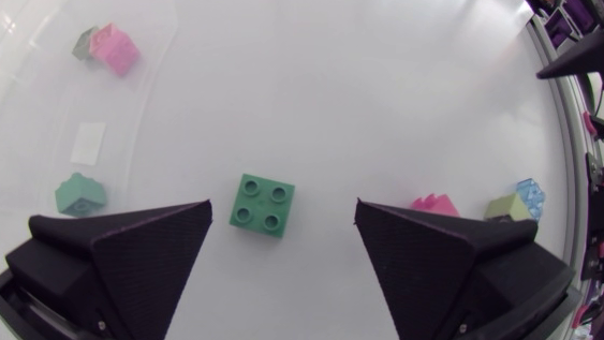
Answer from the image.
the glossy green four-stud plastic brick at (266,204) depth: 13.4 centimetres
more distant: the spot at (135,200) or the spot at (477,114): the spot at (477,114)
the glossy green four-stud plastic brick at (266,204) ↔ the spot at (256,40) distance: 14.2 centimetres
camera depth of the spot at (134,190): 15.0 centimetres
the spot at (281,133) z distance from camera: 16.6 centimetres
